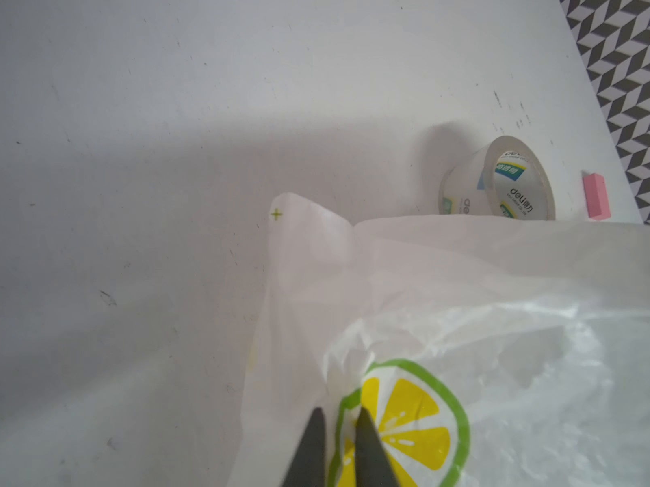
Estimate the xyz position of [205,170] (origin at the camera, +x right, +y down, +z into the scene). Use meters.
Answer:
(-0.078, -0.044, 0.181)

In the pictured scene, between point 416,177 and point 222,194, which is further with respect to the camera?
point 416,177

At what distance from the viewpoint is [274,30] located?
232 millimetres

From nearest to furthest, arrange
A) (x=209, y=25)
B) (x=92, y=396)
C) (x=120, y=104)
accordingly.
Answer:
(x=92, y=396)
(x=120, y=104)
(x=209, y=25)

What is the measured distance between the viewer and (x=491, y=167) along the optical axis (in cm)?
24.1

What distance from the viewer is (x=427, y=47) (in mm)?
325

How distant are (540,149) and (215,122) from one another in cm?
43.2

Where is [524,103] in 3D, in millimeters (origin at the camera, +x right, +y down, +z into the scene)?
(285, -187, 405)

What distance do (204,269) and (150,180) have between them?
0.194 ft

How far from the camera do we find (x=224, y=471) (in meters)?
0.148

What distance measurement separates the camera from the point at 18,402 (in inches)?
4.70

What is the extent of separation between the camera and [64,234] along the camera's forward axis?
0.141 meters

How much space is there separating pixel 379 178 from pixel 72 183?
0.694 feet

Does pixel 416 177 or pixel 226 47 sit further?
pixel 416 177

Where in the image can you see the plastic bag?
(464, 295)

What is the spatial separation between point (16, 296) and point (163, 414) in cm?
8.8

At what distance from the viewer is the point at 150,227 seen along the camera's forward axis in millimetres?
159

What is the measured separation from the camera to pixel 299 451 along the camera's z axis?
68mm
